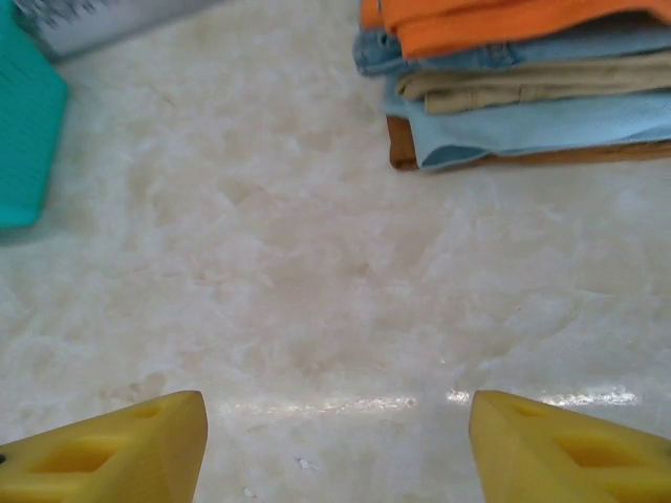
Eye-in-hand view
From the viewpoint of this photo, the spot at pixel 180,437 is 3.2 in away.
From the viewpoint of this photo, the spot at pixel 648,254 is 10.7 in away.
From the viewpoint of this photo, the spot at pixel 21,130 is 17.5 in away.
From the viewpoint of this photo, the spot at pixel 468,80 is 10.8 in away.
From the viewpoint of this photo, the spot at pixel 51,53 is 21.2 in away.
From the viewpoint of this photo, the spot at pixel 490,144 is 11.1 in away.
